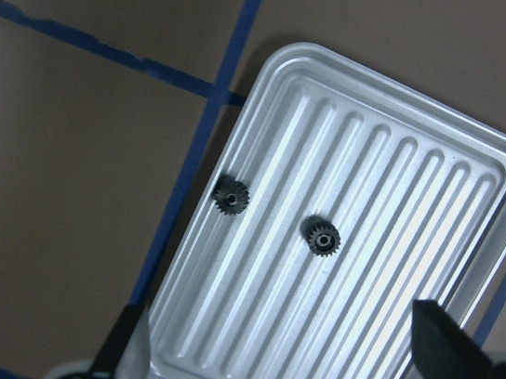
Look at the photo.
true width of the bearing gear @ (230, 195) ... 0.024 m
